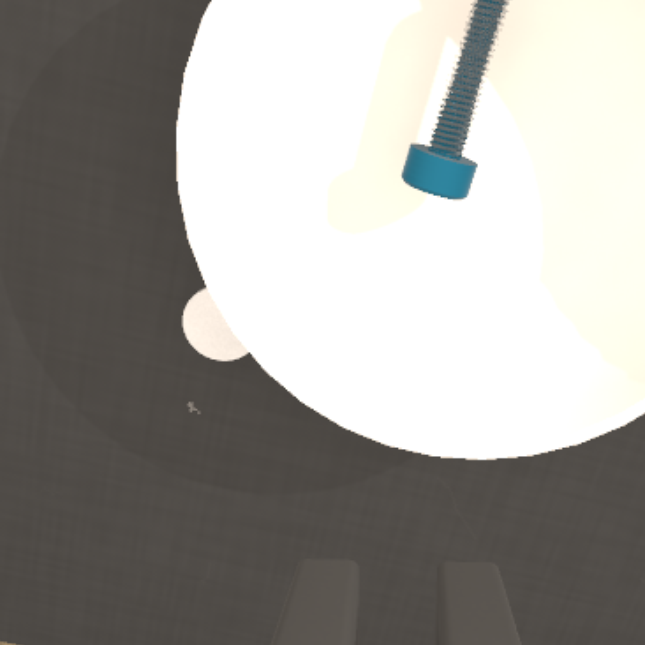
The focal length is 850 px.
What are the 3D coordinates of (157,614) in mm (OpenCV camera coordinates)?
(-48, 85, 248)

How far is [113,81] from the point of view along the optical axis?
20.0 cm

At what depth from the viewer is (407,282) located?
0.20 metres

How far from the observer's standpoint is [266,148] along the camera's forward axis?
0.19 meters

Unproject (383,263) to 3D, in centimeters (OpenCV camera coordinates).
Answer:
(1.5, -1.4, 20.3)

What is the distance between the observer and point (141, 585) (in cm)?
24.5

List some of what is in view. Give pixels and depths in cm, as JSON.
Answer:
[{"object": "bolt", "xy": [450, 136], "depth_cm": 17.9}, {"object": "bowl", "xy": [571, 141], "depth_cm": 19.0}, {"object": "coin", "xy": [210, 330], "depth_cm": 21.5}]

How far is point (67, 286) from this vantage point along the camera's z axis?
8.56 inches

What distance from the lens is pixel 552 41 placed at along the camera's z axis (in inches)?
7.24

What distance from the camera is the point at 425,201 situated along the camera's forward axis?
198mm

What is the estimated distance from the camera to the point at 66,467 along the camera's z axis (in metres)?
0.23
